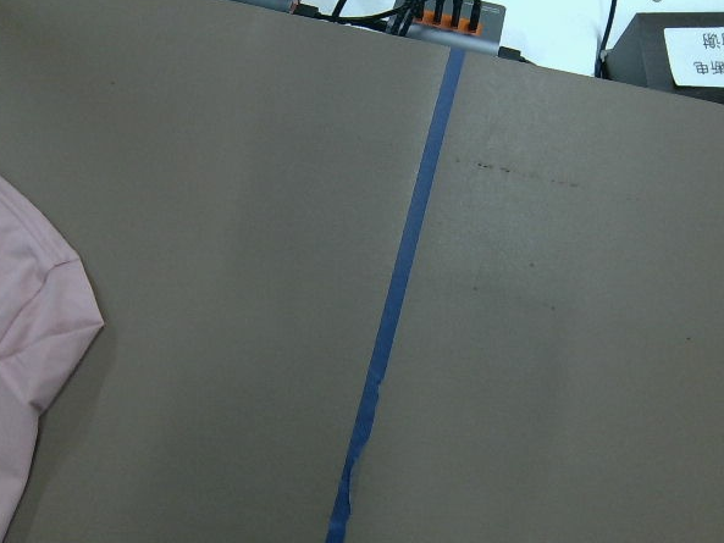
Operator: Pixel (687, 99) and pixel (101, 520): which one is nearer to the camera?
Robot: It looks like pixel (101, 520) is nearer.
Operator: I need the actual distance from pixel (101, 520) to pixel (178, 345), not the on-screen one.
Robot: Just about 10.2 centimeters.
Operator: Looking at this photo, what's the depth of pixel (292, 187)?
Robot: It's 35.7 centimeters away.
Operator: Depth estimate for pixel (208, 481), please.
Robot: 31.8 centimeters, roughly.
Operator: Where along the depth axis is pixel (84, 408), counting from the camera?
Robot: 33.0 centimeters.
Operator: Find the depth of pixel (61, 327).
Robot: Estimated at 33.7 centimeters.
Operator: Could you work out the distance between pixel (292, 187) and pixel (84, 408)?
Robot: It's about 17.8 centimeters.
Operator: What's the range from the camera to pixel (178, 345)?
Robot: I'd say 33.7 centimeters.
